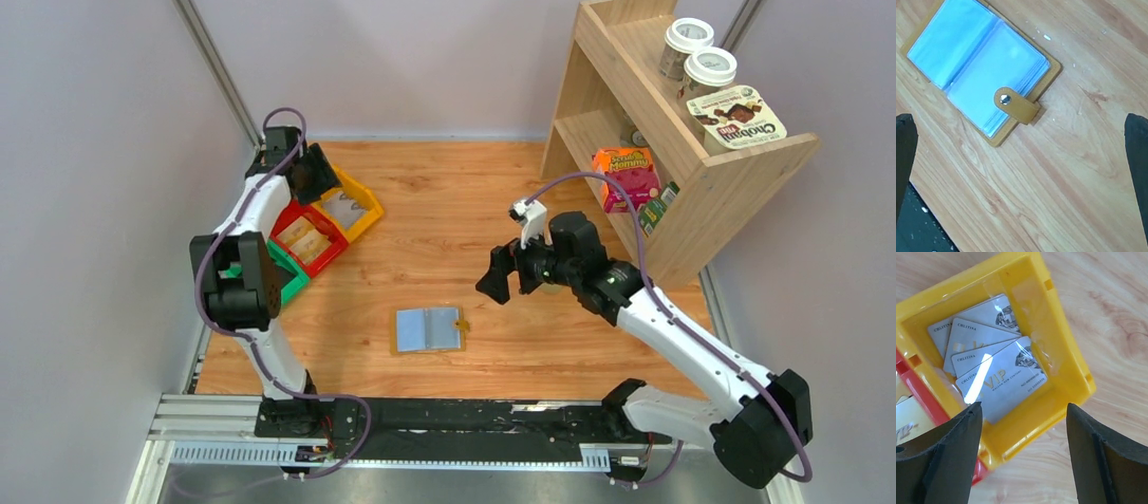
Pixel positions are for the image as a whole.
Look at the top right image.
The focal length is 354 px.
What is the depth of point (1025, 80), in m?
0.332
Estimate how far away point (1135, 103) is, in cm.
30.4
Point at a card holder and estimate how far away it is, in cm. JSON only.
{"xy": [979, 62], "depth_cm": 35.1}
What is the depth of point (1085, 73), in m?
0.322
